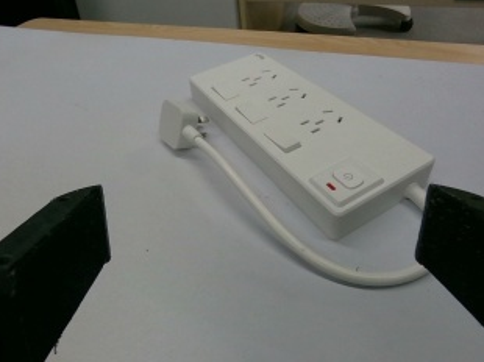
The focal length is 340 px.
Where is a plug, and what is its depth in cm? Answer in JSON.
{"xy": [181, 113], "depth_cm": 26.9}
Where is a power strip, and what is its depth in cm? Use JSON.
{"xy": [342, 164], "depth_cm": 22.6}
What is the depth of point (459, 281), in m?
0.08
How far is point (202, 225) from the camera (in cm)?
23.3
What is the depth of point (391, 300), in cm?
18.3
